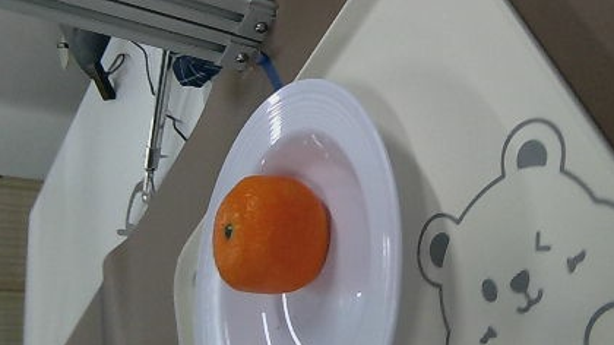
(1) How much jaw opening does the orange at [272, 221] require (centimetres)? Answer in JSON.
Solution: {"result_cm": 6.1}
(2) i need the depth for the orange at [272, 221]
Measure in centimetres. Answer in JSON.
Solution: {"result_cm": 34.5}
